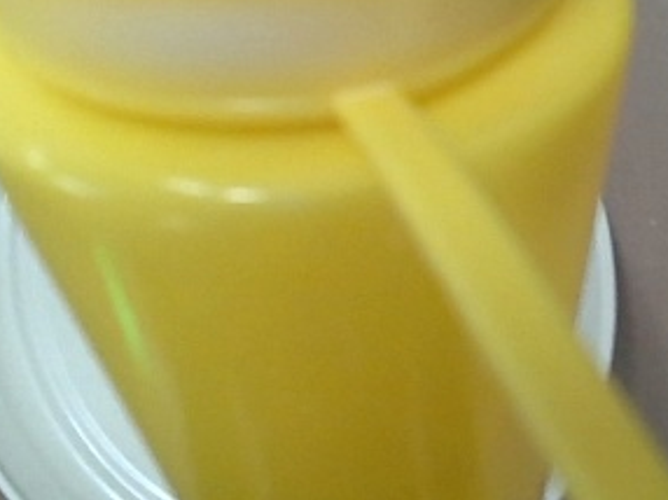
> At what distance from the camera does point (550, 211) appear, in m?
0.063 m.
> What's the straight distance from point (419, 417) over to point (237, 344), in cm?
1.5 cm.
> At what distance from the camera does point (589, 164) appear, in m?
0.067 m.
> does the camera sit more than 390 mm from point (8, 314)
No.
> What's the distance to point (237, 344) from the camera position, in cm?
6.3 cm.
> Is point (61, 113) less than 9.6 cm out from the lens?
Yes.
